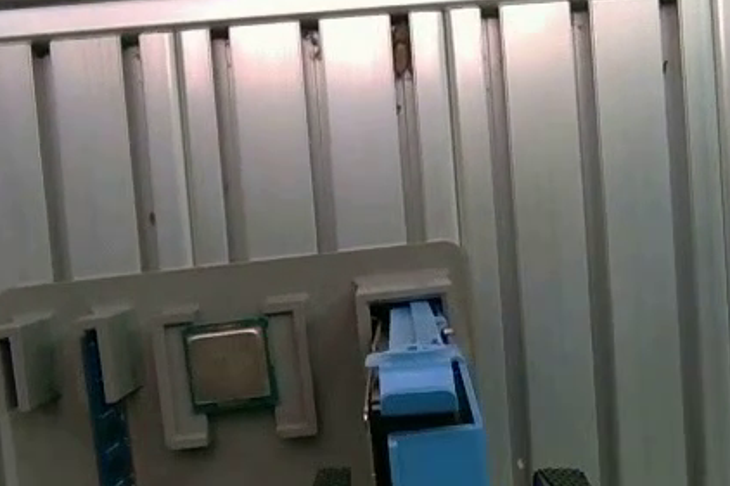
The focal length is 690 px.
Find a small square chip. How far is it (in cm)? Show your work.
Position in the image: (230, 365)
Edge pixels: (224, 324), (235, 408)
Size in the image = sqrt((235 - 224)^2 + (408 - 324)^2) = 85 px
Actual size: about 3.6 cm
Distance from the camera = focal length * actual size / size in the image = 690 * 3.6 / 85 = 29.2 cm
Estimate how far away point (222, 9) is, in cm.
30.2
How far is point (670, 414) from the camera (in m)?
0.312
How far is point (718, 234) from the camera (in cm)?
31.0
